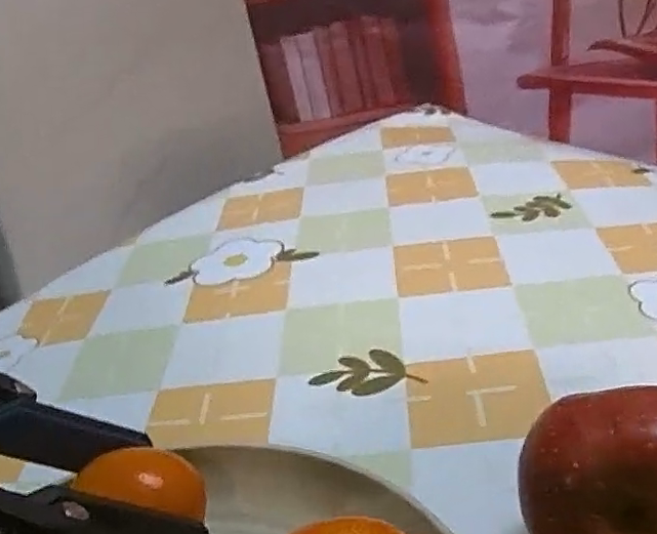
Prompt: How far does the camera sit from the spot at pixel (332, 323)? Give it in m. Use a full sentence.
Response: From the viewpoint of this photo, the spot at pixel (332, 323) is 0.361 m away.

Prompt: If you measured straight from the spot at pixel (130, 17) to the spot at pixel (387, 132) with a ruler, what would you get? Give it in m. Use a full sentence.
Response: The distance of the spot at pixel (130, 17) from the spot at pixel (387, 132) is about 0.679 m.

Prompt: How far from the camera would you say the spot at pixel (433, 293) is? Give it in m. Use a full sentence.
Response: The camera sees the spot at pixel (433, 293) at a depth of 0.368 m.

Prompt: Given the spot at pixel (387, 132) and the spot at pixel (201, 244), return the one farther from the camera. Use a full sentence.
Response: Comparing how far the spot at pixel (387, 132) and the spot at pixel (201, 244) are from the camera, the farther is the spot at pixel (387, 132).

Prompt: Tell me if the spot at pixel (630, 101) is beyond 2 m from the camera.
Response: no

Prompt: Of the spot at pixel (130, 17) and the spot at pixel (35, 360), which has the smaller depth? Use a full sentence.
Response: Between the spot at pixel (35, 360) and the spot at pixel (130, 17), the nearer to the camera turns out to be the spot at pixel (35, 360).

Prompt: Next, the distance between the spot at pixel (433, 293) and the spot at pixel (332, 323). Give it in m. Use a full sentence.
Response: The direct distance between the spot at pixel (433, 293) and the spot at pixel (332, 323) works out to 0.051 m.

